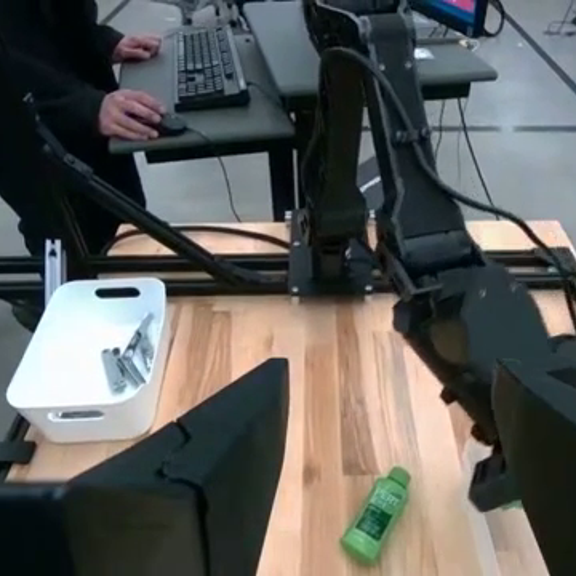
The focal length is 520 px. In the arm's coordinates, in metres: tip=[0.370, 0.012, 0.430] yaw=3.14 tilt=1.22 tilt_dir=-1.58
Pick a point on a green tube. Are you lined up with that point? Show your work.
Green tube: at (368, 530)
Going straight down, the gripper lands: below the image
Gap right in the image ≈ 0.023 m
Gap up in the image ≈ 0.158 m
Image right, in the arm's axes = (cos(yaw), sin(yaw)) = (cos(3.14), sin(3.14)) = (-1.000, 0.002)
Image up, in the arm's axes = (-sin(yaw), cos(yaw)) = (-0.002, -1.000)
Move = gap right × image right + gap up × image up = 0.023 × (-1.000, 0.002) + 0.158 × (-0.002, -1.000) = (-0.023, -0.158) m
Goal = tip + move = (0.370, 0.012) + (-0.023, -0.158) = (0.347, -0.146) m
Length of the move = √((-0.023)² + (-0.158)²) = 0.160 m
Lined up (within 0.02 m)? 0.160 ≥ 0.02, so no
